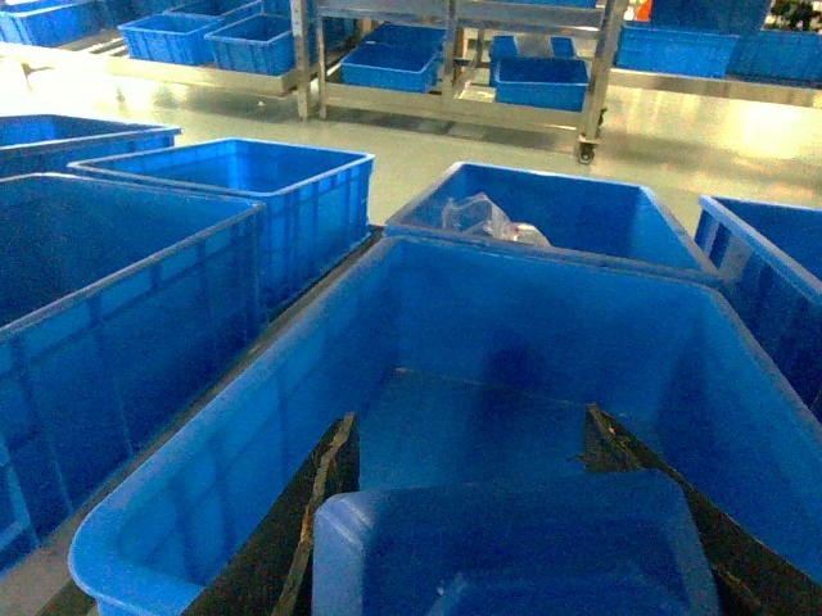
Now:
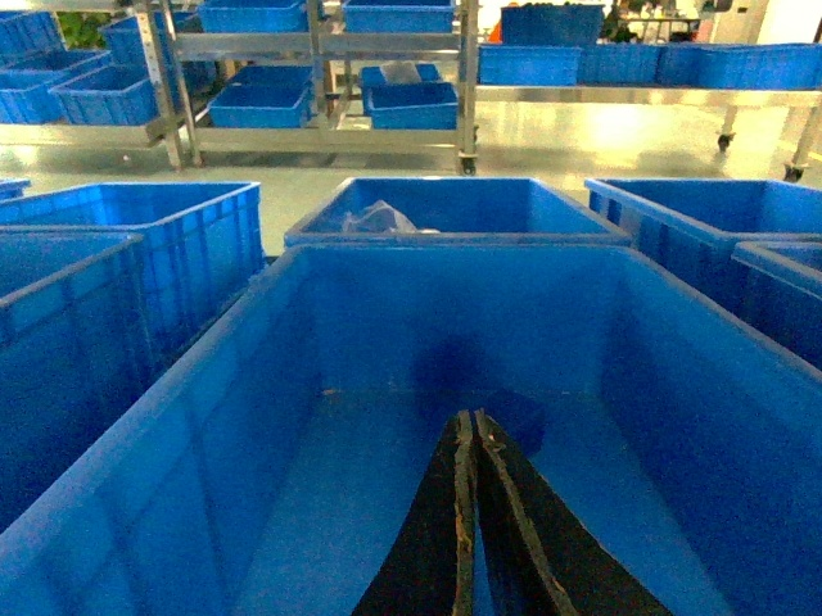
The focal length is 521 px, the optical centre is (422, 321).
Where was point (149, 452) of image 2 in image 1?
[248, 413]
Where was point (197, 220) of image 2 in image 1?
[312, 189]
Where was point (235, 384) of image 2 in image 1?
[321, 361]
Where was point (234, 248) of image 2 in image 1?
[342, 216]
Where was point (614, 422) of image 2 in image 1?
[663, 454]
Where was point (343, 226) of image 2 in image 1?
[443, 211]
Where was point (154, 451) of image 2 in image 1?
[252, 412]
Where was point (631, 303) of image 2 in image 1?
[701, 345]
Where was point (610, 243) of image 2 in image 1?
[698, 281]
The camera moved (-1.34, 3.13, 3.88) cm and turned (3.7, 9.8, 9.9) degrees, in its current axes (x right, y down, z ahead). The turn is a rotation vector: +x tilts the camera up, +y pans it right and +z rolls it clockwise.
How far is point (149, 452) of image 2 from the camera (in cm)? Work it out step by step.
In image 1: (248, 413)
Lens distortion: small
Without the rotation = (248, 413) rotated by (-3.7, -9.8, -9.9) degrees = (162, 496)
Parallax in y = 496 - 452 = 44 px
Pixels from centre = 496 - 321 = 175 px
Depth = (focal length * move down - pixels from centre * move ahead) / parallax = (521 * 3.13 - 175 * 3.88) / 44 = (1630.73 - 679) / 44 = 951.73 / 44 = 21.6 cm
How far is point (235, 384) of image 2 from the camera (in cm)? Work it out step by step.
In image 1: (321, 361)
Lens distortion: small
Without the rotation = (321, 361) rotated by (-3.7, -9.8, -9.9) degrees = (236, 424)
Parallax in y = 424 - 384 = 40 px
Pixels from centre = 424 - 321 = 103 px
Depth = (focal length * move down - pixels from centre * move ahead) / parallax = (521 * 3.13 - 103 * 3.88) / 40 = (1630.73 - 399.64) / 40 = 1231.09 / 40 = 30.8 cm
